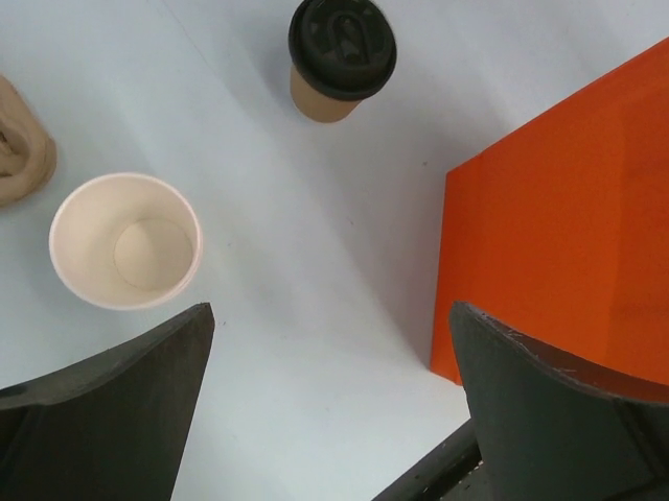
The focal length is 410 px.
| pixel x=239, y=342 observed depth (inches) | 14.5 |
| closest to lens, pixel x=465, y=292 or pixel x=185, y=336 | pixel x=185, y=336 |
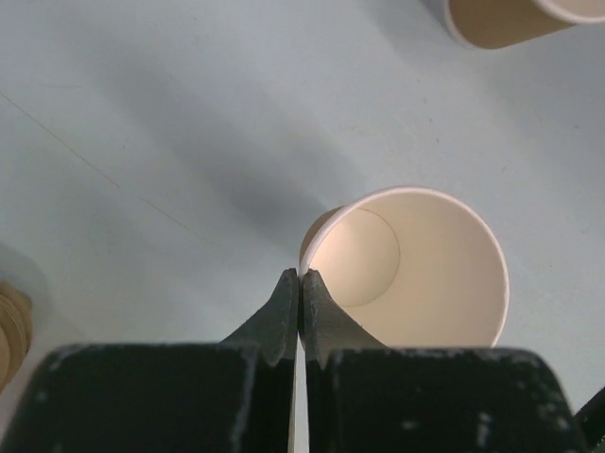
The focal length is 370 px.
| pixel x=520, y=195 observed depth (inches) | 11.5 |
